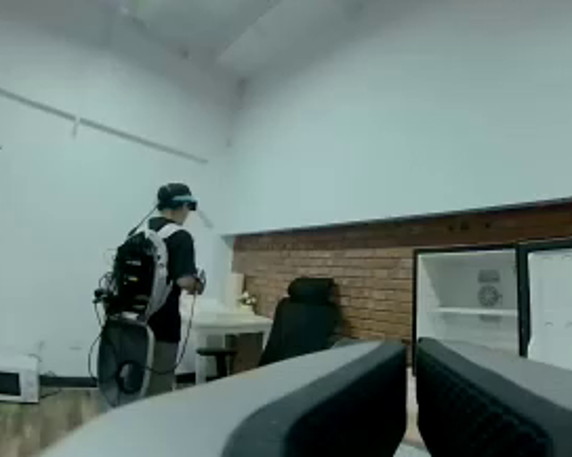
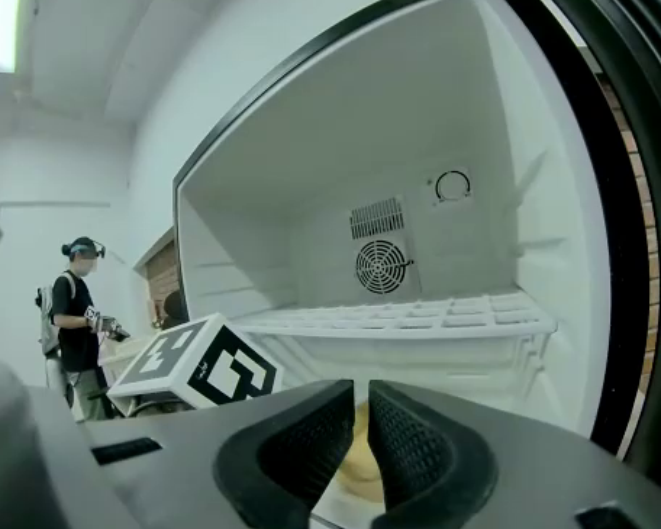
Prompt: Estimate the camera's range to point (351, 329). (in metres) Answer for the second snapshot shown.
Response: 0.17 m

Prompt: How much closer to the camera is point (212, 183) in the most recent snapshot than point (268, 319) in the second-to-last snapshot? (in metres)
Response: 2.46 m

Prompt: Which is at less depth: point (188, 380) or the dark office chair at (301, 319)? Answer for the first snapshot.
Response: the dark office chair at (301, 319)

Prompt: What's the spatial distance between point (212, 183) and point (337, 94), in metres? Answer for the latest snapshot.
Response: 0.20 m

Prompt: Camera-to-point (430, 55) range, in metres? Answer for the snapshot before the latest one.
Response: 1.52 m

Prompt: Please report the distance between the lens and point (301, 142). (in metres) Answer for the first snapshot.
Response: 2.47 m

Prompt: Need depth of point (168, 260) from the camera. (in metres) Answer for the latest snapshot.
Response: 1.59 m

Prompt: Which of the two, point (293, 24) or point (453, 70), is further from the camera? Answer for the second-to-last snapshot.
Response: point (293, 24)

